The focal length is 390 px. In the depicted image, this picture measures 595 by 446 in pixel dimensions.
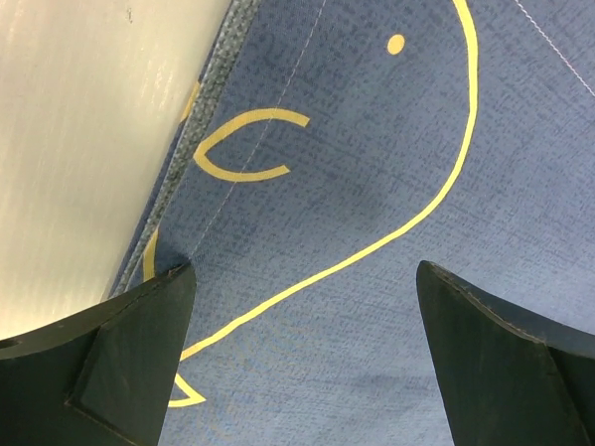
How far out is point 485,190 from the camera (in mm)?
178

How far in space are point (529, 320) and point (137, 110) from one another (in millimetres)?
120

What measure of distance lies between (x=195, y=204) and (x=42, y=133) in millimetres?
49

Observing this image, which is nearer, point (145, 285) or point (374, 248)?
point (145, 285)

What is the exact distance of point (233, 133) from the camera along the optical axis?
0.13 m

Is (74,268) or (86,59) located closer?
(86,59)

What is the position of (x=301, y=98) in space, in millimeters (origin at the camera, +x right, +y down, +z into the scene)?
(1, -42, 130)

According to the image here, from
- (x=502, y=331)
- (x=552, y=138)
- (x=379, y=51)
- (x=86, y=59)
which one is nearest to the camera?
(x=502, y=331)

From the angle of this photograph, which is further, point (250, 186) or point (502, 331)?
point (250, 186)

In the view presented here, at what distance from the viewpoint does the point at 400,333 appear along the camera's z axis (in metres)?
0.21

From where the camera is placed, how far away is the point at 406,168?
0.516 ft

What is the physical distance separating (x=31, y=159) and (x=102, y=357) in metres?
0.07

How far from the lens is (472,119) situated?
15.7 centimetres

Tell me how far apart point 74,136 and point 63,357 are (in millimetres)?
71

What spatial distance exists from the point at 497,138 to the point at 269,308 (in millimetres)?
123

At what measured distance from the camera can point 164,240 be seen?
0.454ft

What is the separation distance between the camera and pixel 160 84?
0.12 meters

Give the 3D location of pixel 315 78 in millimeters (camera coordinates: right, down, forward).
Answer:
(6, -48, 128)

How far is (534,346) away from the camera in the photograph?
0.237 feet

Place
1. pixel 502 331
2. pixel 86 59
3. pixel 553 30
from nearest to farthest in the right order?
1. pixel 502 331
2. pixel 86 59
3. pixel 553 30

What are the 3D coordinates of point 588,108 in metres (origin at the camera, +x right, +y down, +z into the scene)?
(0.135, -0.053, 0.177)

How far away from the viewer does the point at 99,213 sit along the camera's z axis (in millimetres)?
128

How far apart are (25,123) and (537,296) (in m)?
0.27
